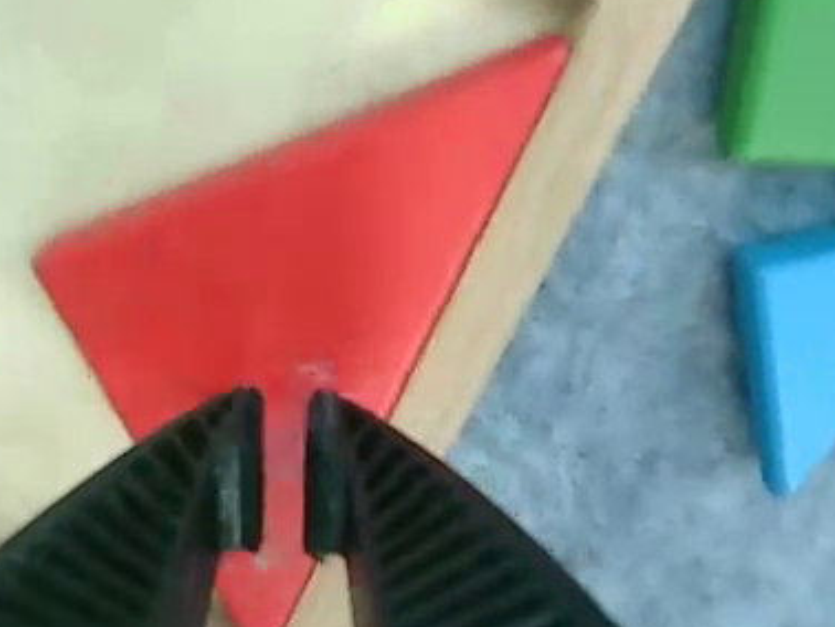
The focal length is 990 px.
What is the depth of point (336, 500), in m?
0.108
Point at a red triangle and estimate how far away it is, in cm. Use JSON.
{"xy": [303, 237], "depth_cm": 11.8}
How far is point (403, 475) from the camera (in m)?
0.104
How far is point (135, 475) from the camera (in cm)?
10.2
